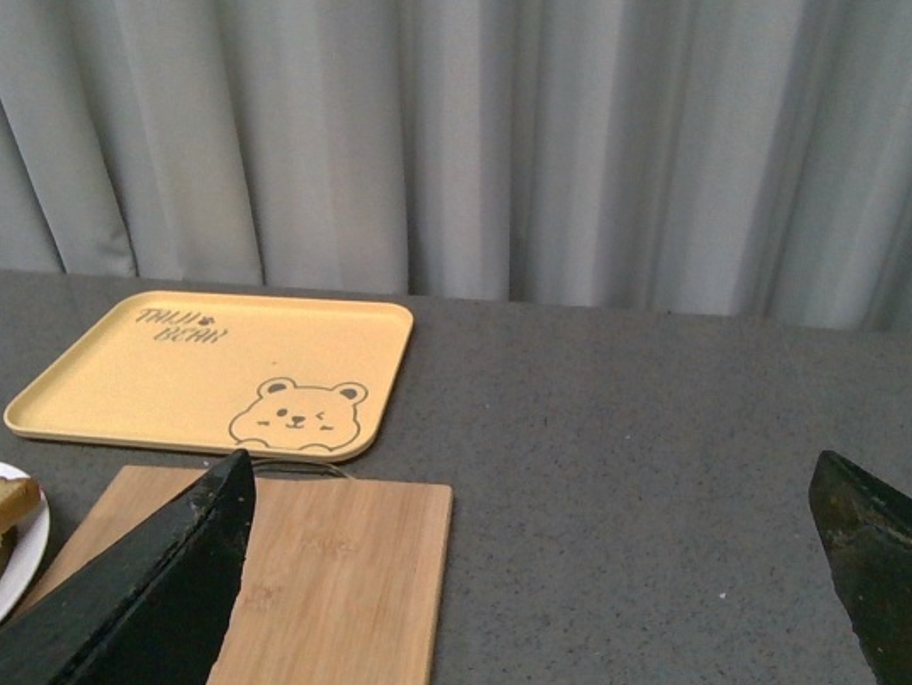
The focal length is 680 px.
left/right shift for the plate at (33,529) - 28 centimeters to the left
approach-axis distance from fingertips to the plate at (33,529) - 22 centimeters
